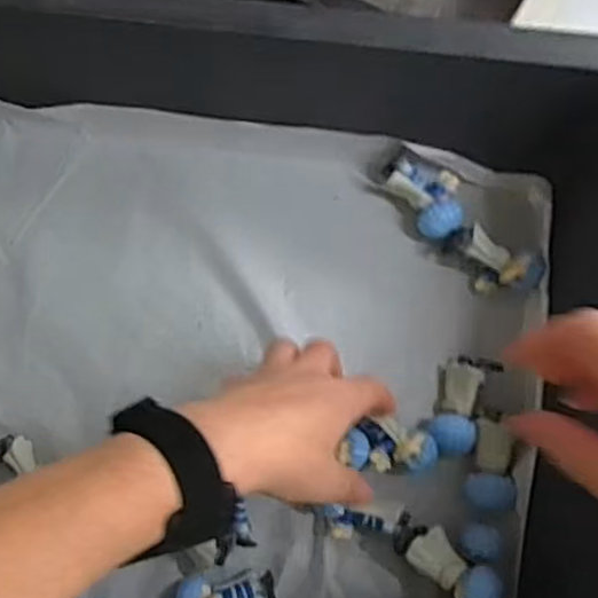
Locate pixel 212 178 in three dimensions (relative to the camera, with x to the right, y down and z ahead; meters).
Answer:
(-0.062, -0.080, 0.508)

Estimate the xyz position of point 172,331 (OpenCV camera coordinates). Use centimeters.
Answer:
(-8.4, 2.2, 46.9)

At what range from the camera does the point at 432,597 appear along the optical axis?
44.8 cm

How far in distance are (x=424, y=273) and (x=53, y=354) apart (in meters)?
0.256

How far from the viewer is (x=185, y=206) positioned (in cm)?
49.8

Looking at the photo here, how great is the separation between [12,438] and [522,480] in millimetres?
318

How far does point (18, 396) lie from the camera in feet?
1.456

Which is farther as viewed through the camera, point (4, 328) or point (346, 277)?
point (346, 277)

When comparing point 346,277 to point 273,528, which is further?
point 346,277

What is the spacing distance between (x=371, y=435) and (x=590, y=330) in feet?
0.583

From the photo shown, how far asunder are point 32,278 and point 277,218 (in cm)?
17.1

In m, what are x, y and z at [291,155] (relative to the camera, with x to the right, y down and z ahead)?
(-0.009, -0.095, 0.526)

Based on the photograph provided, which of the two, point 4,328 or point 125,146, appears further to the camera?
point 125,146

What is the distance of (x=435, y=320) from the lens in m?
0.508

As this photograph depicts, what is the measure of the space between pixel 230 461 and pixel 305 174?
0.277 metres

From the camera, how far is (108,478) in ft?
0.867

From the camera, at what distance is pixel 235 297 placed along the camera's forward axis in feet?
1.590

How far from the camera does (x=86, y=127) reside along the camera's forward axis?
0.509m

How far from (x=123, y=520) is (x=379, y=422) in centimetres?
22.5

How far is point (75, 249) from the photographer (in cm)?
47.6

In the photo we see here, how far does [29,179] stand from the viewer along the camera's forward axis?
49.2 cm
